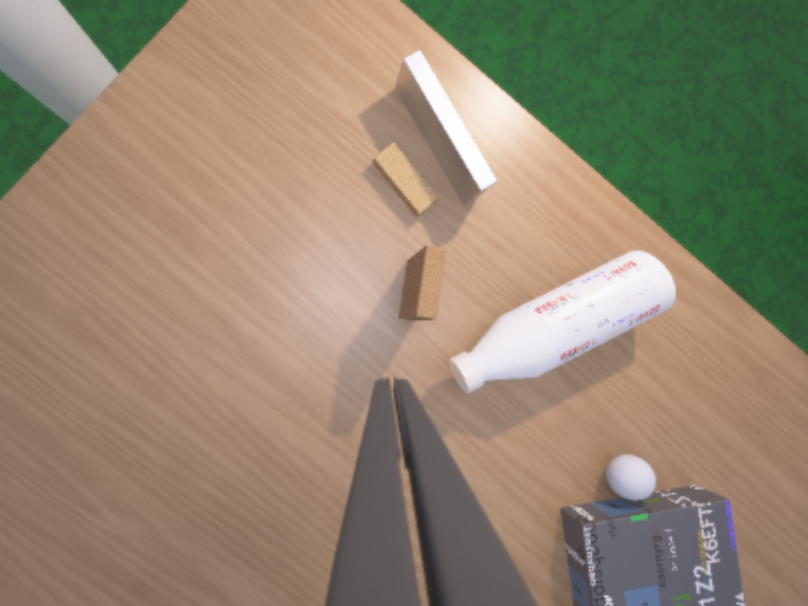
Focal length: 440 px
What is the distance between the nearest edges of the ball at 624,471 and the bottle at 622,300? 9.8 centimetres
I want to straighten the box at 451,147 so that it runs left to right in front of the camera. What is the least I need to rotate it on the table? 59°
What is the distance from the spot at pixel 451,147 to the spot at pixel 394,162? 4.9 centimetres
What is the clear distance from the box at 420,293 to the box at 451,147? 6.2 centimetres
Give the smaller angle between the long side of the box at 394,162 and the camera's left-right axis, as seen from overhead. 50°
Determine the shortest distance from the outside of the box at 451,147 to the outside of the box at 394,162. 2.0 centimetres
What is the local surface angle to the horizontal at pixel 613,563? 0°
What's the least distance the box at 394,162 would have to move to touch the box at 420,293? 3.8 centimetres
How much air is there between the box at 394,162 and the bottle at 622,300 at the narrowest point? 10.7 centimetres
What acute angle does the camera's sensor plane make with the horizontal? 11°
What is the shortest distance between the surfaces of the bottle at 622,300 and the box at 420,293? 3.8 centimetres
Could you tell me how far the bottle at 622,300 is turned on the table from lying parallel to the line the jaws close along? 25°
